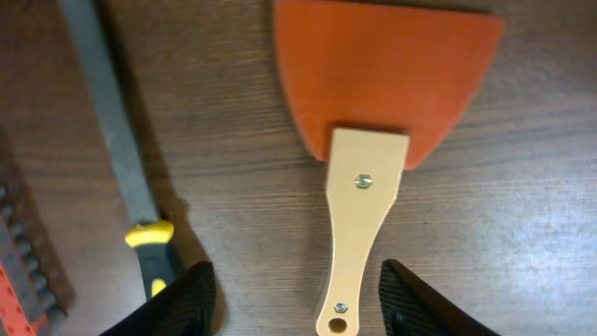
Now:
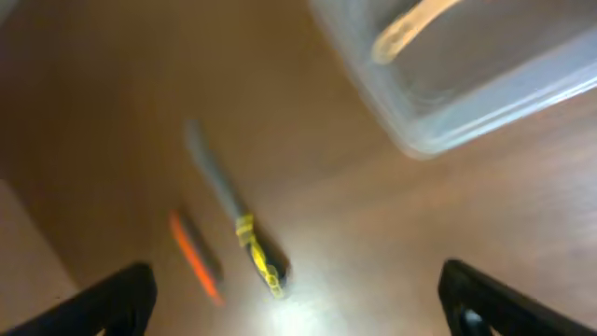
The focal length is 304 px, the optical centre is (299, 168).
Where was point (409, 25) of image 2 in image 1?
out of view
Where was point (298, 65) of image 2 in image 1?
out of view
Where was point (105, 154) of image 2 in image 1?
out of view
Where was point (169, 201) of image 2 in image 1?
out of view
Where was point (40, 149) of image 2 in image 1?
out of view
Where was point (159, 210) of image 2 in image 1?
out of view
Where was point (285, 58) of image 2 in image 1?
out of view
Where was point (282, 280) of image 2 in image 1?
out of view
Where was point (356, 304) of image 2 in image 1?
out of view
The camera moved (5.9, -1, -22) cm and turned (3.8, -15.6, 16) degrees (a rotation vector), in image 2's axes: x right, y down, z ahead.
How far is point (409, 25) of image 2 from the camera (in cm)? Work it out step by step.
In image 1: out of view, so can't triangulate
Depth by eye ≈ 29.2 cm
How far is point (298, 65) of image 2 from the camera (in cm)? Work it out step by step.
In image 1: out of view, so can't triangulate
Depth by eye ≈ 33.1 cm
